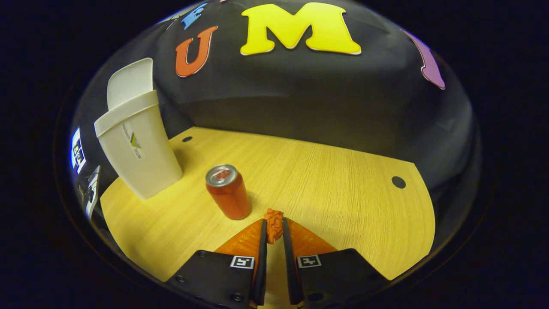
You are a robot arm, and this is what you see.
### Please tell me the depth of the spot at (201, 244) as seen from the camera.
The distance between the lens and the spot at (201, 244) is 17.9 centimetres.

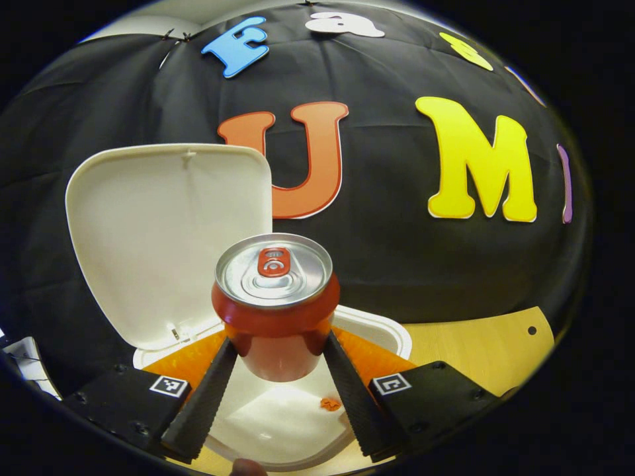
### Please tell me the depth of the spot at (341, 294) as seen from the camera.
The distance between the lens and the spot at (341, 294) is 47.6 centimetres.

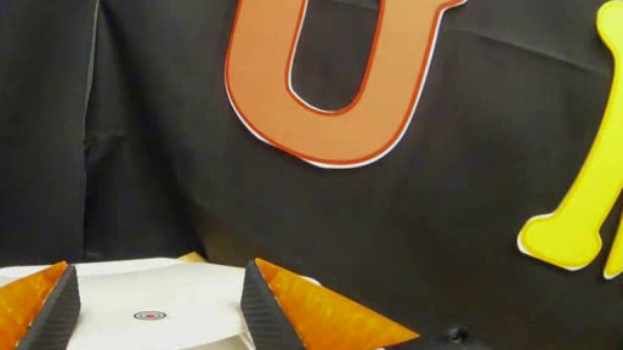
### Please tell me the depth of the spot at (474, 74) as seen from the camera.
The distance between the lens and the spot at (474, 74) is 37.0 centimetres.

